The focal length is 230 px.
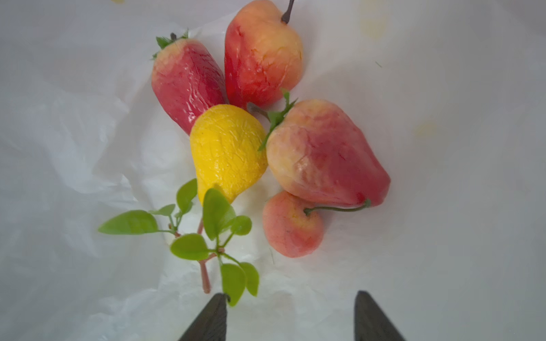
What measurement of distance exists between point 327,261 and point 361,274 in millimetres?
22

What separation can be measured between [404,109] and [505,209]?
7.5cm

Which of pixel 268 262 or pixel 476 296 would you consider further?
pixel 268 262

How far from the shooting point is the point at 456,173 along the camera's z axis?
0.436 ft

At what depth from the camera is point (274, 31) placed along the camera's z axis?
0.148 metres

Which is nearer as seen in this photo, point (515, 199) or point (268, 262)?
point (515, 199)

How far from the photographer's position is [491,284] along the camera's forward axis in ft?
0.395

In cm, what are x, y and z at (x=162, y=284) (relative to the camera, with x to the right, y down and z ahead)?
(-10.0, 9.7, 20.9)

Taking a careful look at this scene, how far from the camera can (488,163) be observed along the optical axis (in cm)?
12.8

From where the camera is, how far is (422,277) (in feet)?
0.435

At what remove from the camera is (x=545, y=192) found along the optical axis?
117mm

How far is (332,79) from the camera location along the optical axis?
0.168 meters

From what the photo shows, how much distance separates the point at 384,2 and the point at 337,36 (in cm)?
3.6

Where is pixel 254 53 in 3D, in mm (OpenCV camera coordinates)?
(-11, -70, 148)

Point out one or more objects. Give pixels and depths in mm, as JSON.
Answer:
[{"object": "green leafy sprig", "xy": [211, 231], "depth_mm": 149}, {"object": "stemmed peach-coloured fruit", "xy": [262, 54], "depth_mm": 147}, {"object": "small peach", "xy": [291, 225], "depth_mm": 134}, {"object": "red strawberry", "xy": [187, 83], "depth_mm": 170}, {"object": "yellow lemon", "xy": [227, 151], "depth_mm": 139}]

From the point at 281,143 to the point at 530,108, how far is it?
5.43 inches

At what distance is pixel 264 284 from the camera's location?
171 millimetres
